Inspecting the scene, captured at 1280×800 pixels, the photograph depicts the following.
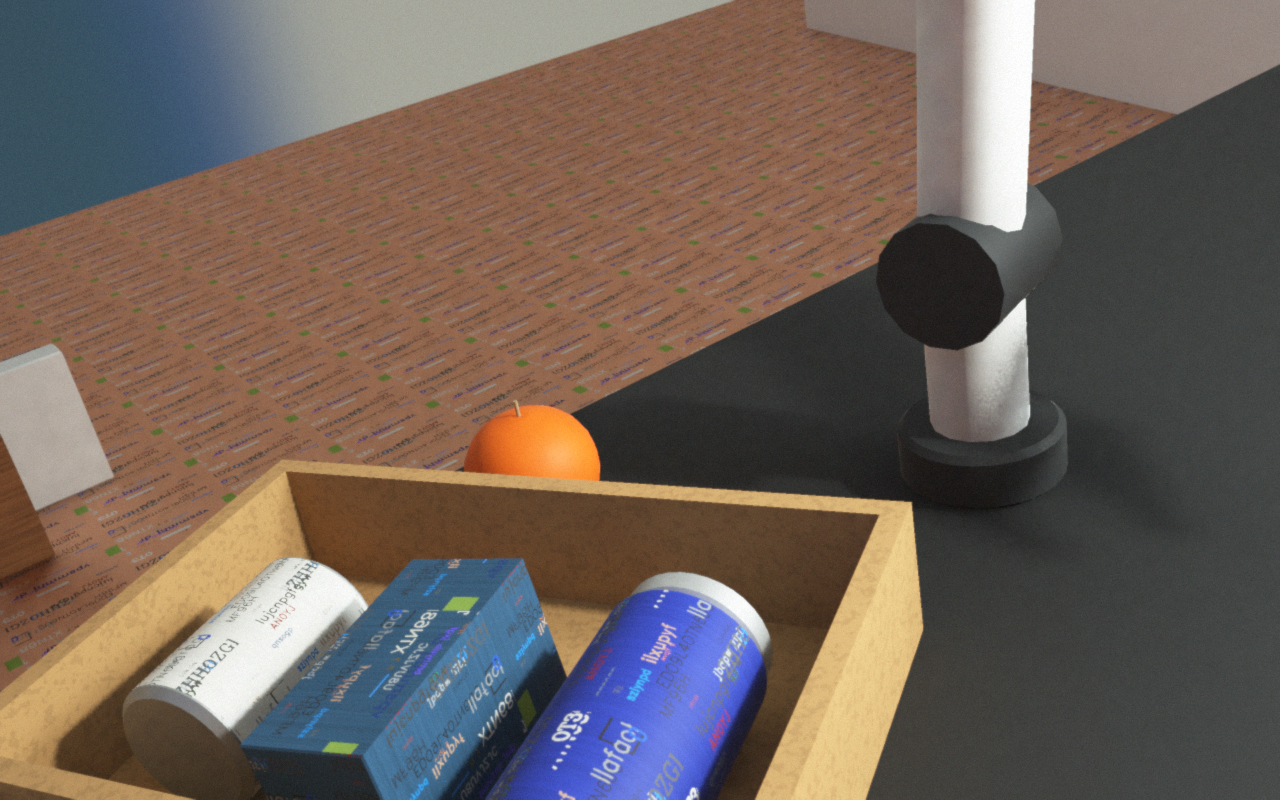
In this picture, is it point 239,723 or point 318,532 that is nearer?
point 239,723

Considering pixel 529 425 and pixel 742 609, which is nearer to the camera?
pixel 742 609

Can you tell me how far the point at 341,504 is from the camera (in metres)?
0.733

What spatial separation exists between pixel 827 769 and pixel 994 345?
0.292 m

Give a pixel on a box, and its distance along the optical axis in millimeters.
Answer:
(417, 691), 508 millimeters

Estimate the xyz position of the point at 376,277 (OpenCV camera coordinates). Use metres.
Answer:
(-0.715, -0.332, 3.398)

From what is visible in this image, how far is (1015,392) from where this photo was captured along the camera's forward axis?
27.54 inches

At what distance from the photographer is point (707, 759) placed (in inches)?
19.46

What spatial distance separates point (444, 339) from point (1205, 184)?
204.8 centimetres

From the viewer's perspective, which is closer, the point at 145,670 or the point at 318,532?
the point at 145,670

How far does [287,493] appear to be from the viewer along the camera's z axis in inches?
29.18

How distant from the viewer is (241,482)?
243.2 centimetres

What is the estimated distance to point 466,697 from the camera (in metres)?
0.536

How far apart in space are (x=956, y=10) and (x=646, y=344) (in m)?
2.086

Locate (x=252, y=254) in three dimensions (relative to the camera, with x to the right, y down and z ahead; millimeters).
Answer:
(-1176, -441, 3800)

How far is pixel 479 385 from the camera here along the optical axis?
8.671 ft

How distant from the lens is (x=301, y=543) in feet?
2.473

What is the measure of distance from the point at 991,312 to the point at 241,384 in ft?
8.164
